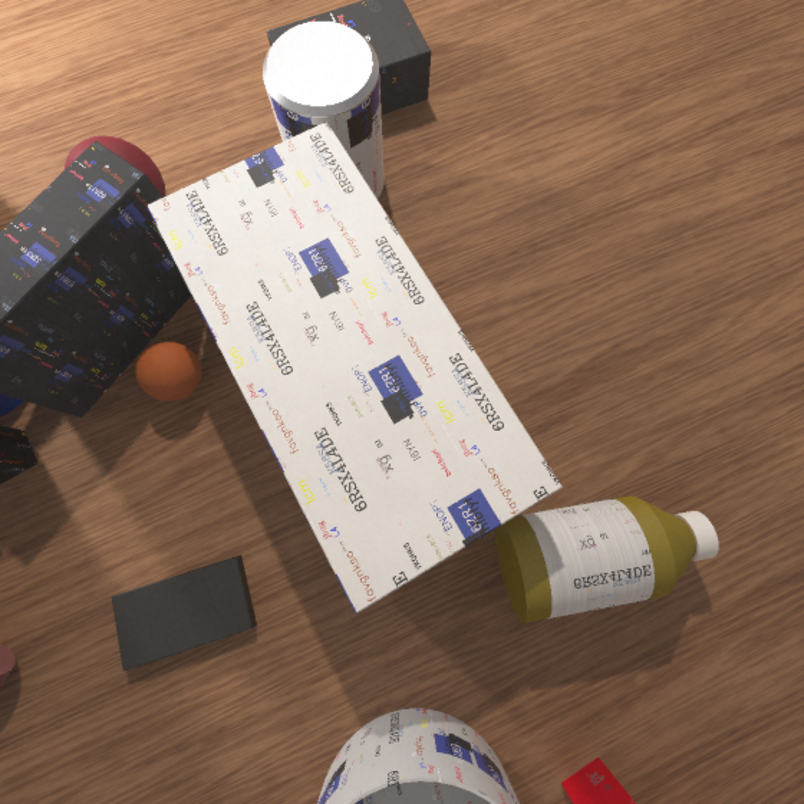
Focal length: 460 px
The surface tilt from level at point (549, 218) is 0 degrees.
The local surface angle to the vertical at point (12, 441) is 0 degrees.
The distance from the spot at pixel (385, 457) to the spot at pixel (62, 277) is 214 millimetres.
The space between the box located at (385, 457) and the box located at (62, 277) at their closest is 10 millimetres.
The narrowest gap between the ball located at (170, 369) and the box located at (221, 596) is 118 millimetres.
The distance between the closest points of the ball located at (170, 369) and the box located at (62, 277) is 20 millimetres.
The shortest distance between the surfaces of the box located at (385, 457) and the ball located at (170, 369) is 32 millimetres.
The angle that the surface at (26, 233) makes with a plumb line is 90 degrees.
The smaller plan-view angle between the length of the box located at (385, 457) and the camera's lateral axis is 60 degrees.
